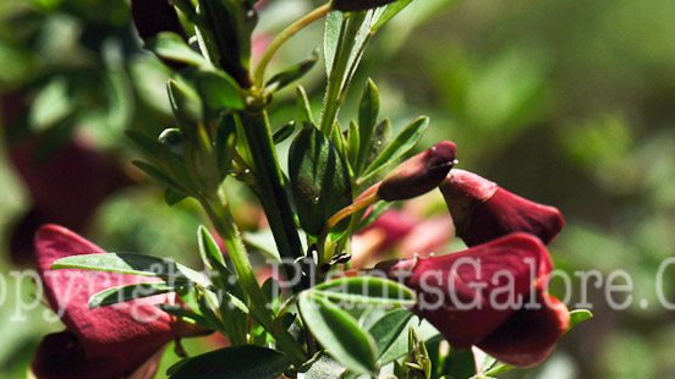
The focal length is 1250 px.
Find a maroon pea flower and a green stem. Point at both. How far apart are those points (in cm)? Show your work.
Maroon pea flower: at (97, 338), depth ≈ 12.6 cm
Green stem: at (248, 273), depth ≈ 11.7 cm
Difference in the image plane ≈ 1.7 cm
Depth difference = 12.6 − 11.7 = 0.9 cm
Distance = √(difference in the image plane² + depth difference²) = √(1.7² + 0.9²) = 1.9 cm
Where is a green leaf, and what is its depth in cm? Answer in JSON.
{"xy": [132, 267], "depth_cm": 11.5}
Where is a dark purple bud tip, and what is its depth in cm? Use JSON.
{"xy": [494, 210], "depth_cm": 11.8}
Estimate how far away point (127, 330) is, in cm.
12.8
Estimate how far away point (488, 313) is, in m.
0.11
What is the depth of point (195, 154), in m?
0.11
